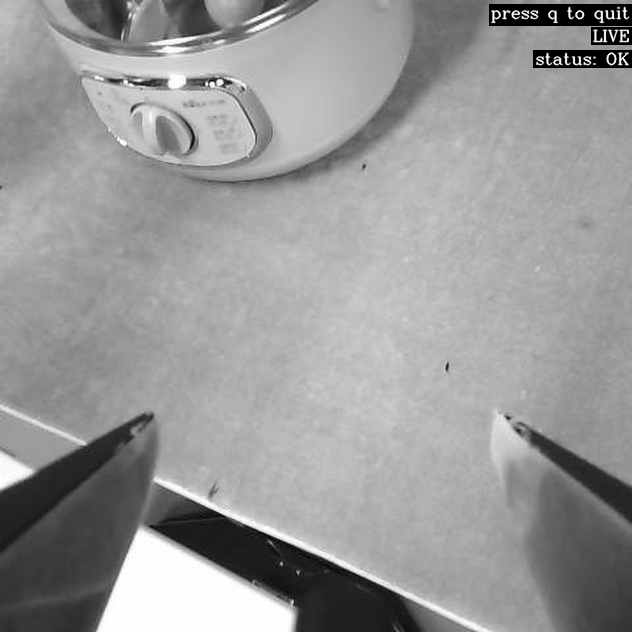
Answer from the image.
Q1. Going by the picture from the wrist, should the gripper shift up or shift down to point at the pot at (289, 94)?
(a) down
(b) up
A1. b

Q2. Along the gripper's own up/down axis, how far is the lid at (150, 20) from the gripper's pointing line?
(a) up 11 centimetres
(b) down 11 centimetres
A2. a

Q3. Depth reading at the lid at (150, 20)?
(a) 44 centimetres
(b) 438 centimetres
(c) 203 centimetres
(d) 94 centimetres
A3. a

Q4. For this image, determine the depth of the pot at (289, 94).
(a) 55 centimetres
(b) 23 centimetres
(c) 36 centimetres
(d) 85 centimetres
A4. c

